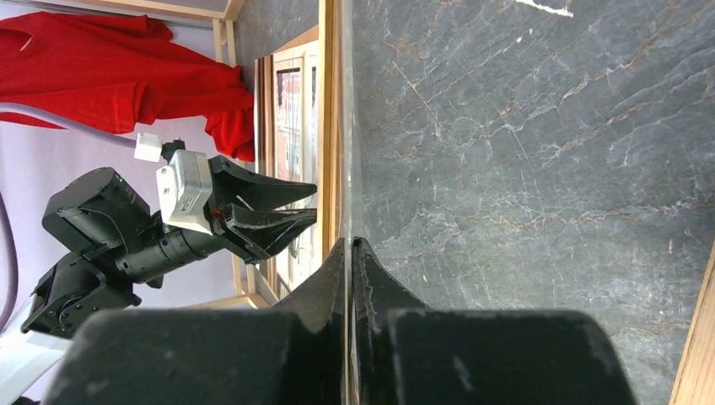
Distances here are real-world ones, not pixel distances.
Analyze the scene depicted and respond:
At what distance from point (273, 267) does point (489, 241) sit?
48.7 centimetres

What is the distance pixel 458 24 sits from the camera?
22.5cm

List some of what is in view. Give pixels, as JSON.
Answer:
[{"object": "clear sheet", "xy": [344, 126]}]

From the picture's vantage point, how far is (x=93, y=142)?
0.738 metres

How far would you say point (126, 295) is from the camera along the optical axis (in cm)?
35.7

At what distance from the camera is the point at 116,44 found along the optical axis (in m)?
0.701

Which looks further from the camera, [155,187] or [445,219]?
[155,187]

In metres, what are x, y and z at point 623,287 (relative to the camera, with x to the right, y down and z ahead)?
(0.116, 0.036, 0.157)

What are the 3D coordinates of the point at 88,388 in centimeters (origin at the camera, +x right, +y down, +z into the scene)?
(-2.2, 1.5, 3.0)

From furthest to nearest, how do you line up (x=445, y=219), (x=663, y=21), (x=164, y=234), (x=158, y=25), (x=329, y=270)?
(x=158, y=25) > (x=164, y=234) > (x=445, y=219) > (x=663, y=21) > (x=329, y=270)

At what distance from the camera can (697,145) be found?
0.131 metres

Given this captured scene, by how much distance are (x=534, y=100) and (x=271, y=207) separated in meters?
0.303

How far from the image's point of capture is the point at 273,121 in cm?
57.0

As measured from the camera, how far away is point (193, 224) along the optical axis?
0.305m

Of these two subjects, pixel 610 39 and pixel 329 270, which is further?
pixel 610 39

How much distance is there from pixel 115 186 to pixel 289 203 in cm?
17.0

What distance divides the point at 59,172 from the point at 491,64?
0.837 meters

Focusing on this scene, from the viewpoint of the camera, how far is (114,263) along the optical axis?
0.354 m
